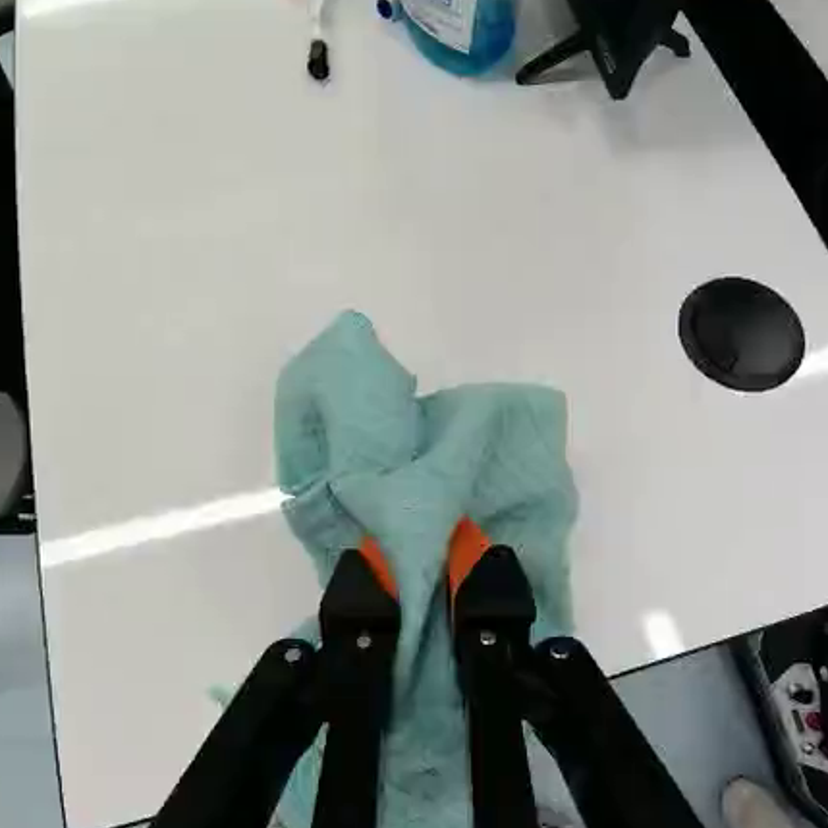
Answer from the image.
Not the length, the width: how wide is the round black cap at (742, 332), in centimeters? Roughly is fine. ~9 cm
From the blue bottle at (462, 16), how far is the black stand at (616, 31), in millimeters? ~116 mm
